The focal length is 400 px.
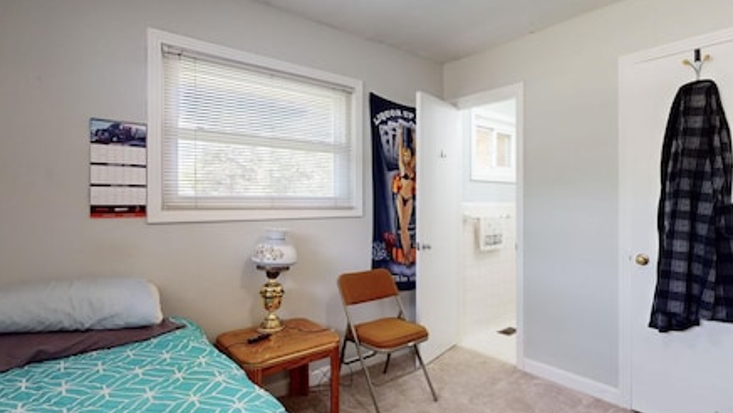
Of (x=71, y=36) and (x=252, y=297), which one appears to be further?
(x=252, y=297)

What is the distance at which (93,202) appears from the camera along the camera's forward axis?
2.08 metres

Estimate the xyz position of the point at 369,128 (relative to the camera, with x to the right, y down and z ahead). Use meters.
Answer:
(0.04, -0.59, 3.05)

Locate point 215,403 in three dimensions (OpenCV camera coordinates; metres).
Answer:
(-0.47, 0.62, 1.31)

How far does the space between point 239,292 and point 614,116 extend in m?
2.58

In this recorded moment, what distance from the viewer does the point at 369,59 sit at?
308 cm

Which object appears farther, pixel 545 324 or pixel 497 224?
pixel 497 224

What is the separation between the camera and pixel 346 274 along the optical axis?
9.23 ft

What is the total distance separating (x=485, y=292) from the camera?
393 centimetres

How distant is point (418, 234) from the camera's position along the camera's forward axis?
3.03 meters

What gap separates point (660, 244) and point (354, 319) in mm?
2039

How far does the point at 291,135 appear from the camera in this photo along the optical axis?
2.74 meters

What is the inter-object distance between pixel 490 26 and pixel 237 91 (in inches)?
70.5

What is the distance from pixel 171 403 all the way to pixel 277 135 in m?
1.75

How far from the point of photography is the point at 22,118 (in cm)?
193

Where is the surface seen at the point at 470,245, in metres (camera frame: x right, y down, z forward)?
(1.00, 0.37, 3.75)

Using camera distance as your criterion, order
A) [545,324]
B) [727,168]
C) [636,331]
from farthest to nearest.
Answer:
[545,324] > [636,331] > [727,168]

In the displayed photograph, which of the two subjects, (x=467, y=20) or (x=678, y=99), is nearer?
(x=678, y=99)

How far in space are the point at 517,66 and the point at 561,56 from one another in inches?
13.8

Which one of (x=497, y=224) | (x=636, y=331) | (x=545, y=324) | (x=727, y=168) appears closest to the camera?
(x=727, y=168)

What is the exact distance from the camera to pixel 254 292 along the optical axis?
101 inches

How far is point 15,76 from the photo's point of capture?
1.91 meters

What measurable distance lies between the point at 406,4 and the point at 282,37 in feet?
2.73
